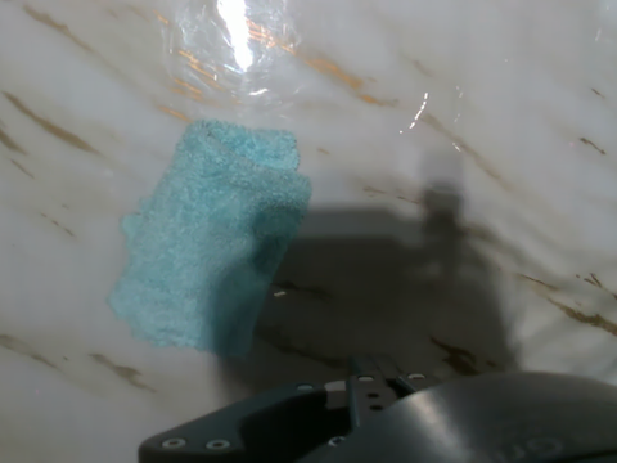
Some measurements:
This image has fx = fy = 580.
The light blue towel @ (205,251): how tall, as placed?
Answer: 5.7 cm
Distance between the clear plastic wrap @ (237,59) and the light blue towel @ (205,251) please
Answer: 13.3 cm
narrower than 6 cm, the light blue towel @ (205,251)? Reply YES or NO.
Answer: NO
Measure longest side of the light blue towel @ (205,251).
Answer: 16.3 cm
